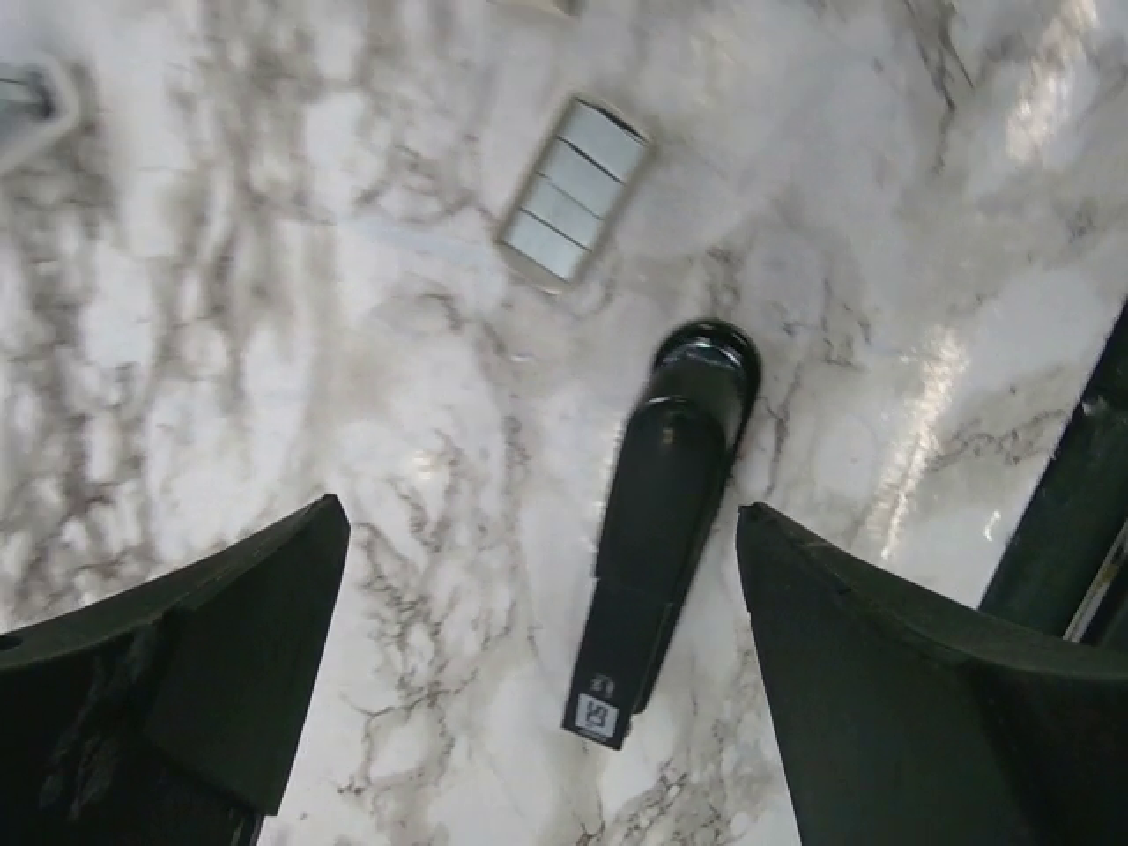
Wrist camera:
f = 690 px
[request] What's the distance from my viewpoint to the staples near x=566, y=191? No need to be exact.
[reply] About 22 cm from the camera.
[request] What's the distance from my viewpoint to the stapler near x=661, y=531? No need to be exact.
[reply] About 18 cm from the camera.
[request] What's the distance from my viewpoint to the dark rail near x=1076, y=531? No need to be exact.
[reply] About 21 cm from the camera.
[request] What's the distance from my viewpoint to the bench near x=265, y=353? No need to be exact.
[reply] About 28 cm from the camera.
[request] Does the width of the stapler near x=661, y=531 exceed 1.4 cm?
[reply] Yes
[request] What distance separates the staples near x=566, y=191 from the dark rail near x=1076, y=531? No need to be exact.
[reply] Around 19 cm, point to point.
